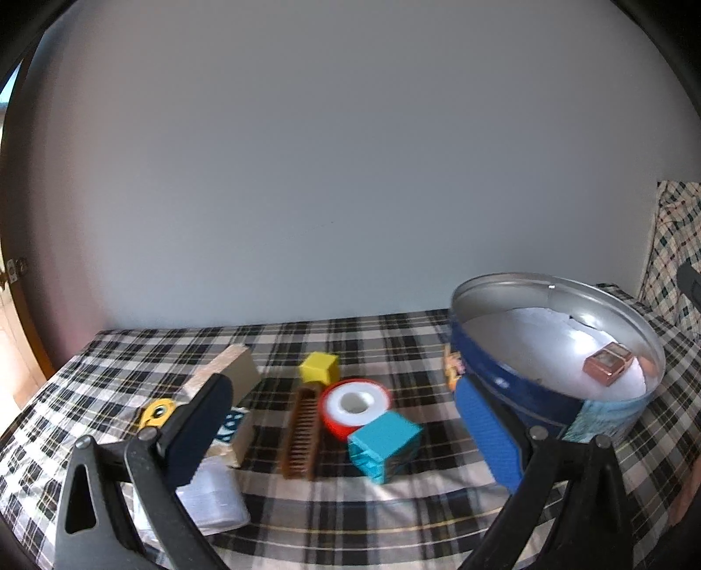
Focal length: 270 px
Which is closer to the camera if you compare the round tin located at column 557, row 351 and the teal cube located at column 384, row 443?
The teal cube, it seems.

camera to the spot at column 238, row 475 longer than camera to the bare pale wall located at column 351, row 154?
No

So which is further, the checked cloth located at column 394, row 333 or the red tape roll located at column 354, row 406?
The checked cloth is the farther one.

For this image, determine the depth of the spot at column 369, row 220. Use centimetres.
The depth is 33.6 centimetres.

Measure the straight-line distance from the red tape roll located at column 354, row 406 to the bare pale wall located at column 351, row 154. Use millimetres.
Best guess: 286 millimetres.

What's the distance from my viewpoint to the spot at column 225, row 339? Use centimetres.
The spot at column 225, row 339 sits about 35.3 centimetres away.

